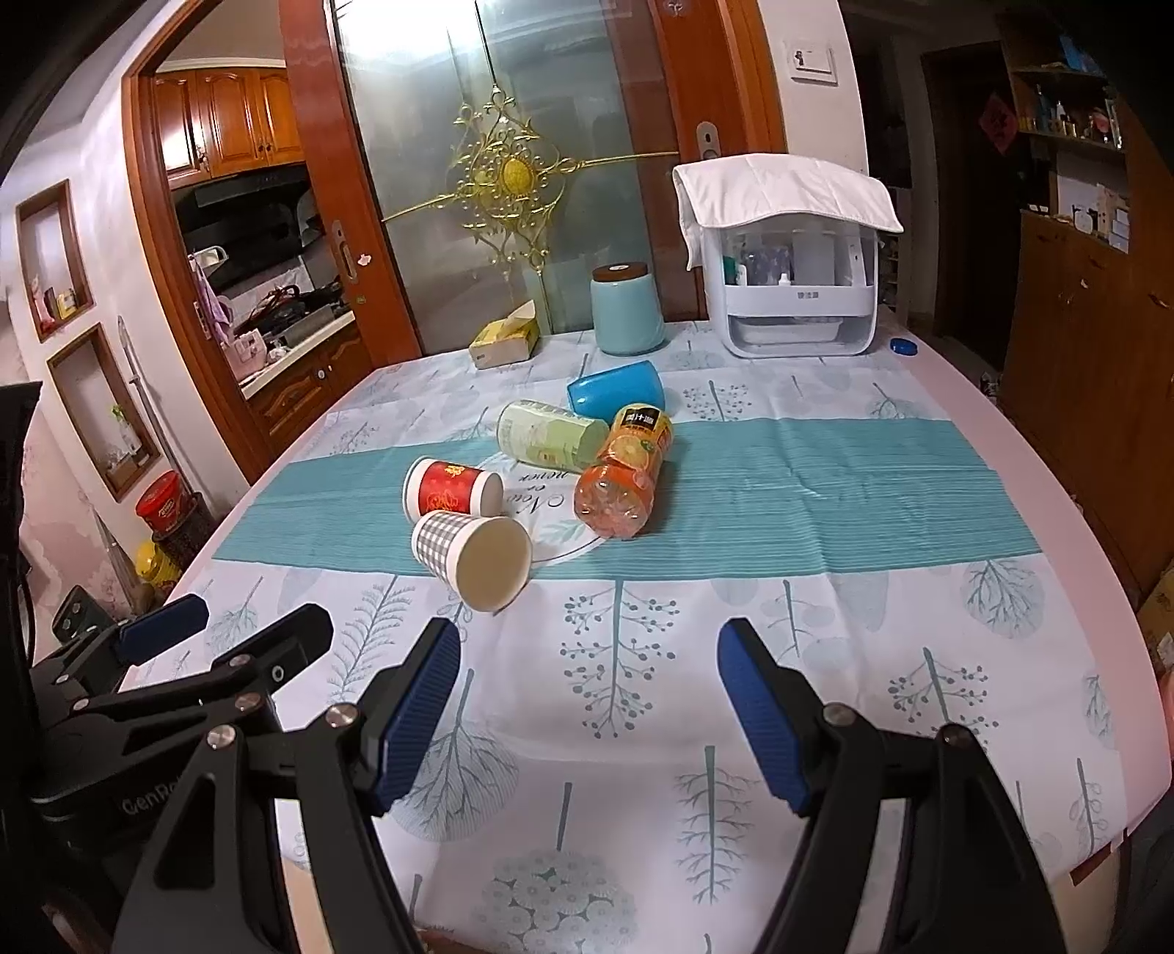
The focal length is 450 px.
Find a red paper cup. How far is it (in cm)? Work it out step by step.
Position in the image: (434, 485)
Edge pixels: (404, 491), (502, 483)
Span in pixels = √((502 - 404)² + (491 - 483)²) = 98 px
Physical span ≈ 9.2 cm
Distance from the camera = focal length · physical span / span in pixels = 450 · 9.2 / 98 = 42.2 cm
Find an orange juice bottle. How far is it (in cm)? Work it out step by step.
Position in the image: (613, 492)
Edge pixels: (596, 462), (656, 479)
Span in pixels = √((656 - 596)² + (479 - 462)²) = 62 px
Physical span ≈ 5.1 cm
Distance from the camera = focal length · physical span / span in pixels = 450 · 5.1 / 62 = 37.0 cm
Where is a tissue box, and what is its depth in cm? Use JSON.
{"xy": [503, 343], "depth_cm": 71.6}
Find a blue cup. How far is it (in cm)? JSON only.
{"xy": [596, 395], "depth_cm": 48.3}
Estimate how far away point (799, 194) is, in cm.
42.2
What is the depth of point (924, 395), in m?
0.466
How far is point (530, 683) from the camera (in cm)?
28.6
